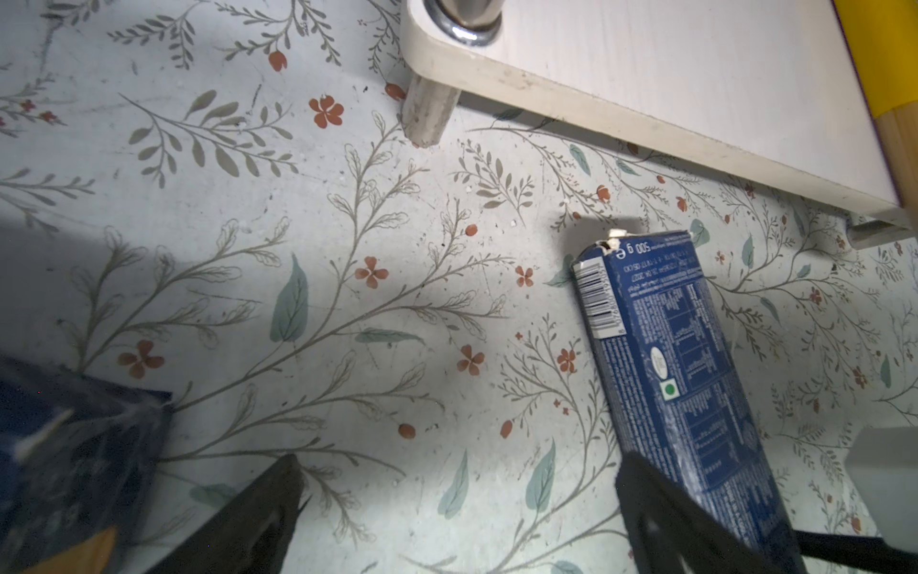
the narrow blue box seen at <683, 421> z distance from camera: 152 mm
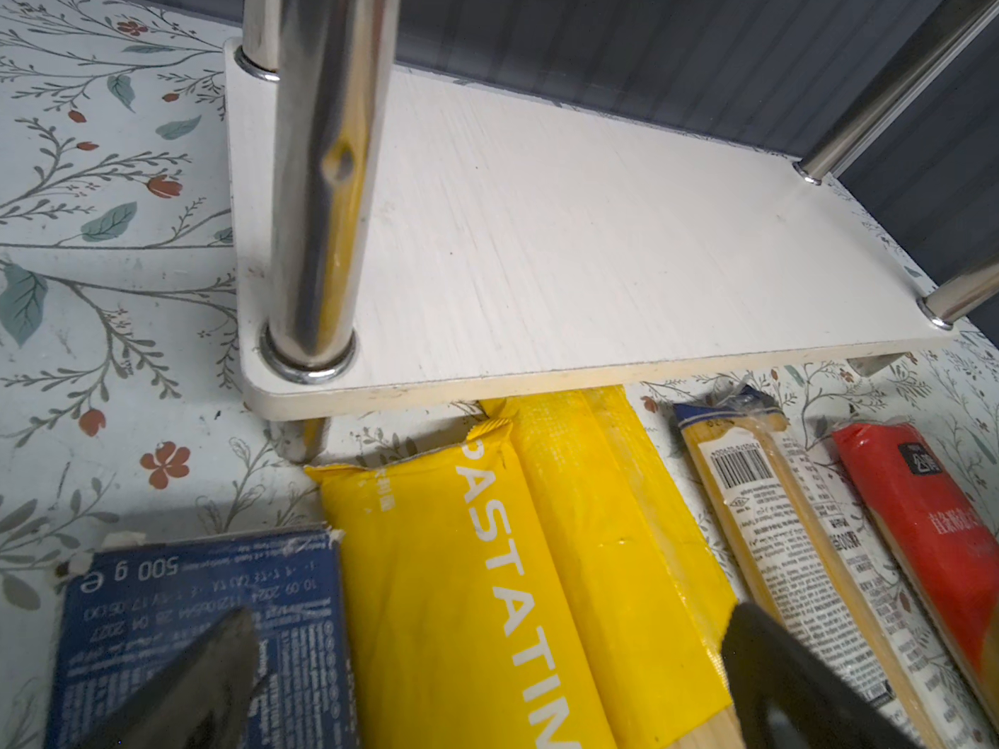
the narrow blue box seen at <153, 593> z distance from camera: 131 mm
